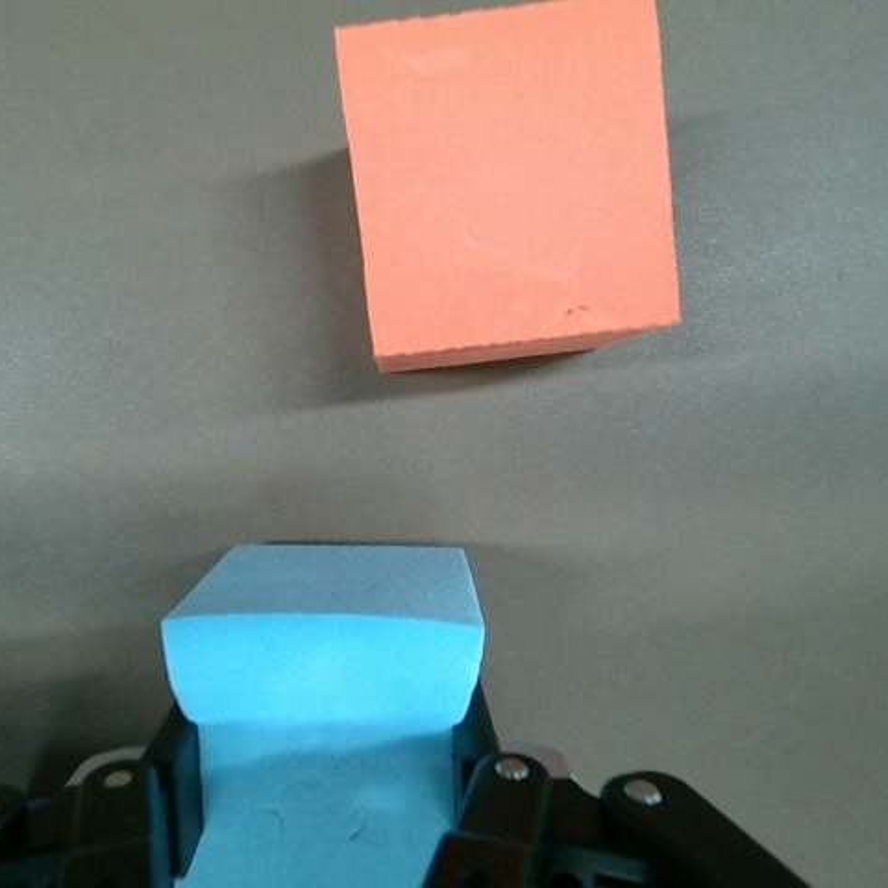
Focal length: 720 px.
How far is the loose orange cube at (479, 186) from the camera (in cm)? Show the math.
Physical size ≈ 5.9 cm
Endpoints: (355, 202), (669, 163)
Apparent size = √((669 − 355)² + (202 − 163)²) = 316 px
Distance from the camera = focal length × physical size / apparent size = 720 × 5.9 / 316 = 13.4 cm
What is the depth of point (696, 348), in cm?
19.2
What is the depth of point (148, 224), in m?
0.194
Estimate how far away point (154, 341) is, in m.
0.196
